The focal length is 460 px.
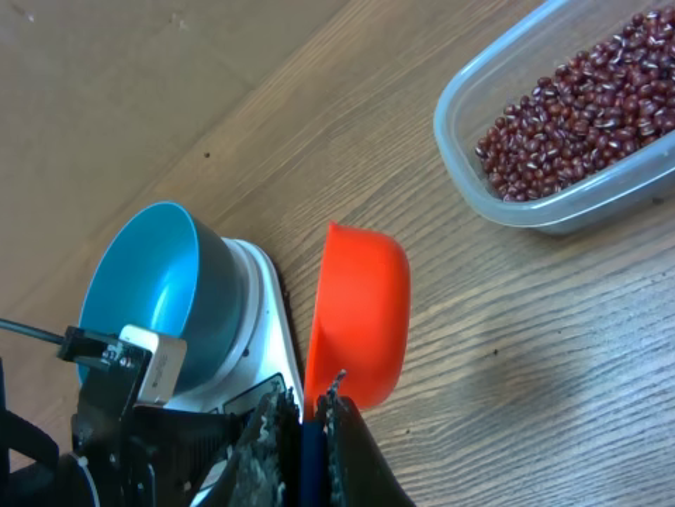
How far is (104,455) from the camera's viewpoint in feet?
0.854

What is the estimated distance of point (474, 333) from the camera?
29.4 centimetres

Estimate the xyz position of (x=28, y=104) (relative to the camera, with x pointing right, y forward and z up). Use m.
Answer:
(-0.360, 0.516, 0.173)

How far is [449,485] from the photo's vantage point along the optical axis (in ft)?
0.894

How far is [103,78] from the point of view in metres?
0.512

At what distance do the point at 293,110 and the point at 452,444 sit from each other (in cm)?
36.7

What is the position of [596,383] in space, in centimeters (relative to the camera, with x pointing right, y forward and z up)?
(13.8, 24.6, -6.9)

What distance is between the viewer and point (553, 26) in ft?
0.859

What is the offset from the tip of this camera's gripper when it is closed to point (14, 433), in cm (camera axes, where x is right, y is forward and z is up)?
(-15.2, 11.8, -5.2)

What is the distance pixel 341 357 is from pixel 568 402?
184 millimetres

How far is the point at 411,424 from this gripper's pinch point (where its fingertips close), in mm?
224

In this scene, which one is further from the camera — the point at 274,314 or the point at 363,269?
the point at 274,314

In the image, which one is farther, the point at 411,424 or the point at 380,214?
the point at 380,214

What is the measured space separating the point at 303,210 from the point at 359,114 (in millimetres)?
105

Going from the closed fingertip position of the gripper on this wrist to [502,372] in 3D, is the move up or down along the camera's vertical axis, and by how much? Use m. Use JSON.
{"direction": "down", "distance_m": 0.037}

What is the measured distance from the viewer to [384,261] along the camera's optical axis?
0.140 meters

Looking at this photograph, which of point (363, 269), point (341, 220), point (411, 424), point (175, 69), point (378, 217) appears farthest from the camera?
point (175, 69)

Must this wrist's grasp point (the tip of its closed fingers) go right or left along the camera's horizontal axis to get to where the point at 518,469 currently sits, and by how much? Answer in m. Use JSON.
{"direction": "right", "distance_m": 0.103}

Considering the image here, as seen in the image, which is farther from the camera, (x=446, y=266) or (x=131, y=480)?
(x=446, y=266)

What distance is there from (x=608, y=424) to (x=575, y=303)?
65 mm

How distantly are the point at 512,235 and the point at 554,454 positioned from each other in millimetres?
131

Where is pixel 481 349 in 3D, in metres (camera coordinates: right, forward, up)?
(0.090, 0.289, -0.060)

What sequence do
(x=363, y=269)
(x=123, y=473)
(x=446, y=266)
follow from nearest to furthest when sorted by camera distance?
(x=363, y=269), (x=123, y=473), (x=446, y=266)

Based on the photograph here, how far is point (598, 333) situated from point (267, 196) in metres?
0.323

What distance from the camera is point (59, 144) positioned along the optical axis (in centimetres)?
56.8

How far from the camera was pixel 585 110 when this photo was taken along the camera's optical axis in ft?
0.836

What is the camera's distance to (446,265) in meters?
0.323
